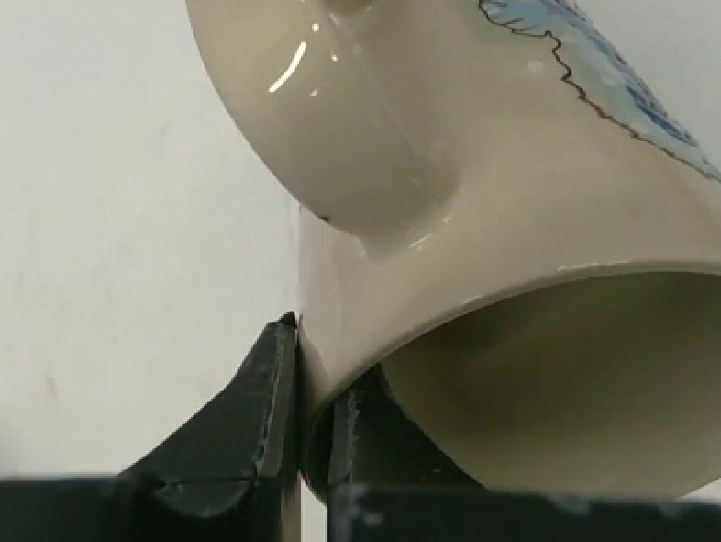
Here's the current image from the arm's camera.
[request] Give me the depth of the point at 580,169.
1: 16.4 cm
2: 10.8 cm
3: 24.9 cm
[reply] 2
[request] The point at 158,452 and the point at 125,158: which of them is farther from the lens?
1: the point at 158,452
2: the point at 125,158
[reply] 2
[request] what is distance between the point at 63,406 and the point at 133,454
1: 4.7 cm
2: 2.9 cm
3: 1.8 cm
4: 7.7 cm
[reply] 1
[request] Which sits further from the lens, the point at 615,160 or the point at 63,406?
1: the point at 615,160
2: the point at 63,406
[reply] 2
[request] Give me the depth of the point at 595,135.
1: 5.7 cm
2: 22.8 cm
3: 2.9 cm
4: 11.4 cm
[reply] 4
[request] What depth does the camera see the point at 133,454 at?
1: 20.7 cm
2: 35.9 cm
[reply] 2
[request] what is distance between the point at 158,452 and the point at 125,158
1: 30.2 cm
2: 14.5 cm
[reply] 1
